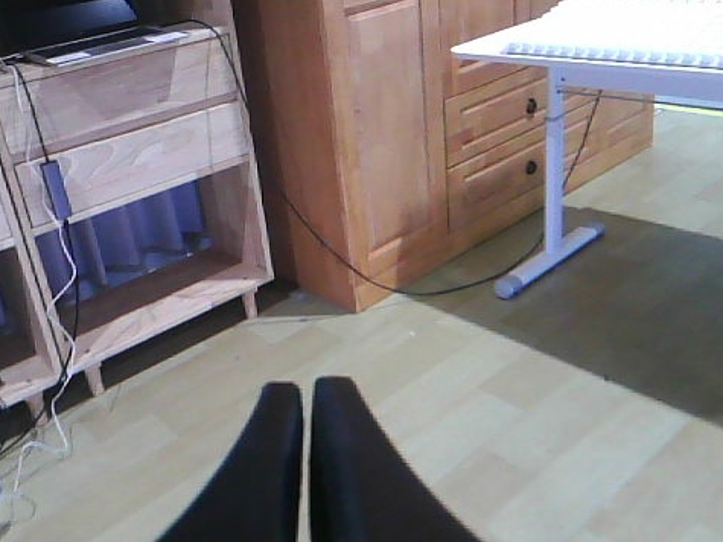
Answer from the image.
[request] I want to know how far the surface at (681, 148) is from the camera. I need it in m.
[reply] 2.88
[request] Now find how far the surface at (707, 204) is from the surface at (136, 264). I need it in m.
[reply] 1.75
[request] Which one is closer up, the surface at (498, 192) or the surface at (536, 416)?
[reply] surface at (536, 416)
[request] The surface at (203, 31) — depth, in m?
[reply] 1.64
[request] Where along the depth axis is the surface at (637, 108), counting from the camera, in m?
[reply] 2.76
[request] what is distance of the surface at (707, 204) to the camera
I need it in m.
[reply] 2.43
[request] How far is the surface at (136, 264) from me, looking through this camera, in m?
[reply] 2.13
